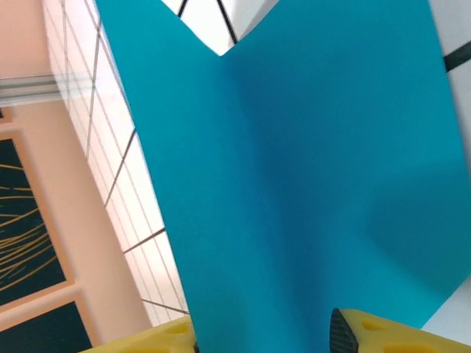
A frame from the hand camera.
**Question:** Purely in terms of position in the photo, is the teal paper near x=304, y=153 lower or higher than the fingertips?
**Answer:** higher

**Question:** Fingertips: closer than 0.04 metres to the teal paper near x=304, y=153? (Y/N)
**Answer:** N

